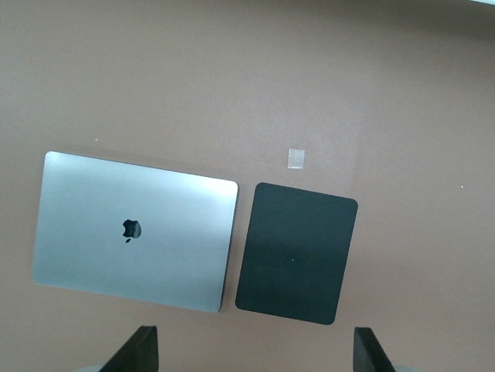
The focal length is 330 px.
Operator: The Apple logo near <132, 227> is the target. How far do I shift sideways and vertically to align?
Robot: 8.5 in to the left / 0.1 in up
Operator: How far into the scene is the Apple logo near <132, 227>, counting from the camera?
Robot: Around 20.4 in
